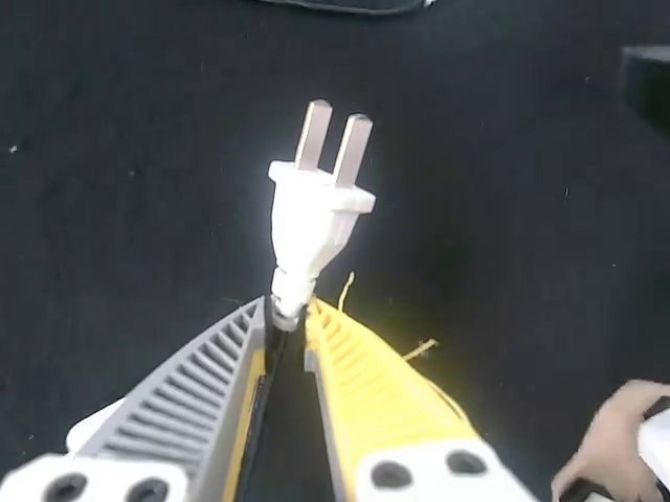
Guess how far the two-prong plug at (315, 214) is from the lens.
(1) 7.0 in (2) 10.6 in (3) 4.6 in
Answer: (3)
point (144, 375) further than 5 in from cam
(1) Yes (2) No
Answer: (1)
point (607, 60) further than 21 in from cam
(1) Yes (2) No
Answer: (2)
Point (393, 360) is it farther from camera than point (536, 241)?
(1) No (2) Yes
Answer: (1)
